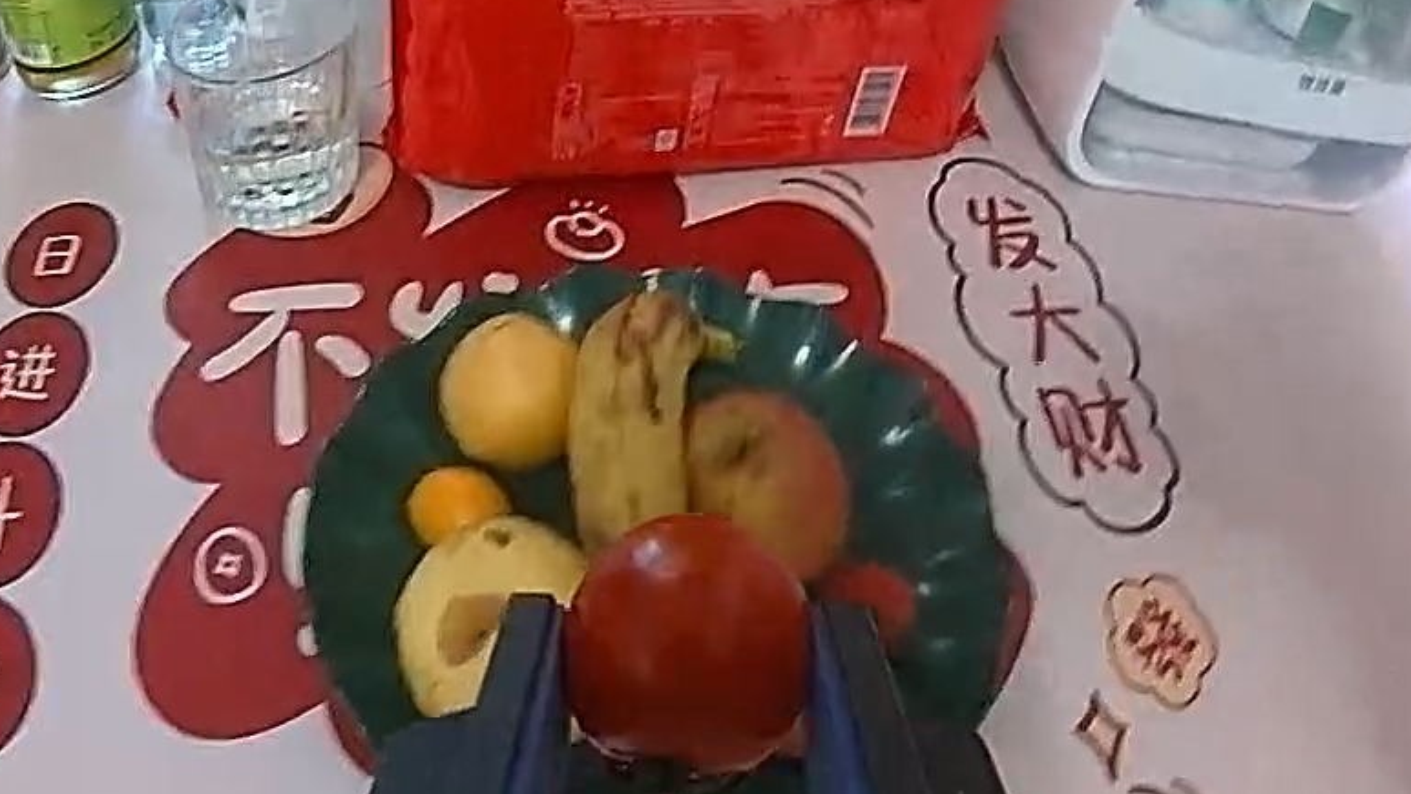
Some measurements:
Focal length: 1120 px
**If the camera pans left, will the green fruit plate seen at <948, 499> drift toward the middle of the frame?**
No

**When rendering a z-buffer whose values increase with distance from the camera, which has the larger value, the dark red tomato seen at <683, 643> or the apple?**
The apple

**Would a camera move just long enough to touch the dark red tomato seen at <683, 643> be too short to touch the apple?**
Yes

